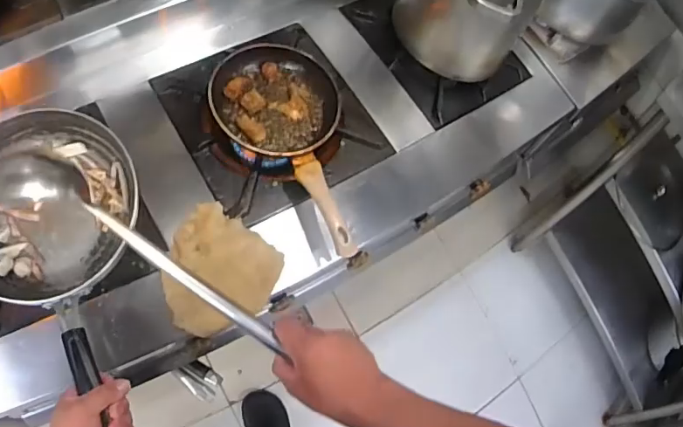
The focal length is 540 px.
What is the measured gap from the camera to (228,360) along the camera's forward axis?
4.757ft

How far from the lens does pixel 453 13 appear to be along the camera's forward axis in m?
0.869

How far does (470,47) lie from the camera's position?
0.912 m

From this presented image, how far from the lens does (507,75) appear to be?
1.017m

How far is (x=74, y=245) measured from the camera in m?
0.678

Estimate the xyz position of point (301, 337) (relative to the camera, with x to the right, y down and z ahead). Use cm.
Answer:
(-3.5, 12.0, 52.0)

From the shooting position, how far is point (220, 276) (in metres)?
0.720

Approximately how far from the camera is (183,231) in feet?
2.437

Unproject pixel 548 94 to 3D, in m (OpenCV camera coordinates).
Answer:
(0.525, -0.262, 1.228)

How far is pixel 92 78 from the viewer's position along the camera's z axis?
883 mm

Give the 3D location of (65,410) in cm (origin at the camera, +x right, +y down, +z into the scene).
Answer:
(-27.2, 21.7, 48.5)

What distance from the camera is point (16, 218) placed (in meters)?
0.662
